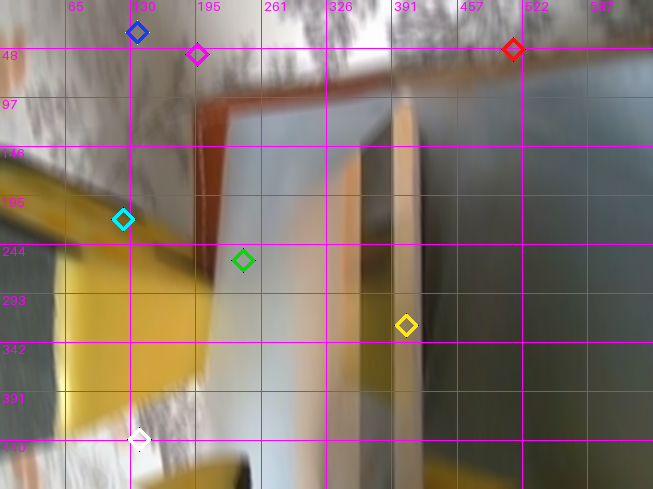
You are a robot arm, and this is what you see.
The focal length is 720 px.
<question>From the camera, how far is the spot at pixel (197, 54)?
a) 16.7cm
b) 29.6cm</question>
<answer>a) 16.7cm</answer>
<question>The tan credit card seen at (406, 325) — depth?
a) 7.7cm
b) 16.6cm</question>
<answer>a) 7.7cm</answer>
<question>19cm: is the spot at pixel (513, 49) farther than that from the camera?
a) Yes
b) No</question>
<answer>b) No</answer>
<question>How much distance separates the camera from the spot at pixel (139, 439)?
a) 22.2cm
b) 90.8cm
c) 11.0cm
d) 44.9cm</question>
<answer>a) 22.2cm</answer>
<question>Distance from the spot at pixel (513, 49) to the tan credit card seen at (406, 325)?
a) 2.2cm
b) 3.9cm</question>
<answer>b) 3.9cm</answer>
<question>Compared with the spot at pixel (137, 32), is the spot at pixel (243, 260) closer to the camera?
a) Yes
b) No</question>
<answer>a) Yes</answer>
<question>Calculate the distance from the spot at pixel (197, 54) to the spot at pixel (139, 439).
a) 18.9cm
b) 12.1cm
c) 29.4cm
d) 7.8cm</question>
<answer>b) 12.1cm</answer>
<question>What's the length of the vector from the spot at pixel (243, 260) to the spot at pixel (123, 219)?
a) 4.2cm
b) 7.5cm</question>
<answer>a) 4.2cm</answer>
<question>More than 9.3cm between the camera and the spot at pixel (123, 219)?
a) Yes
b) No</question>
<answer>a) Yes</answer>
